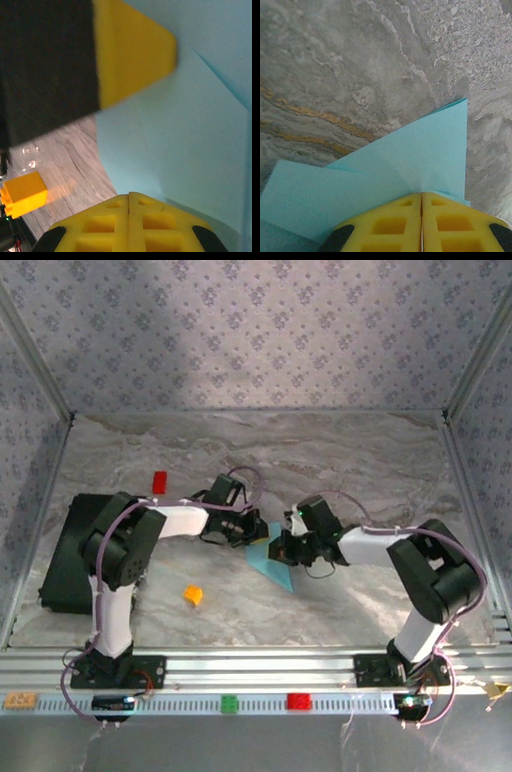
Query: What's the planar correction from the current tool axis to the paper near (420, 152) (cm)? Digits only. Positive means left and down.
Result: [0.0, -2.6]
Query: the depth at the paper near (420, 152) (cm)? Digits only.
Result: 8.4
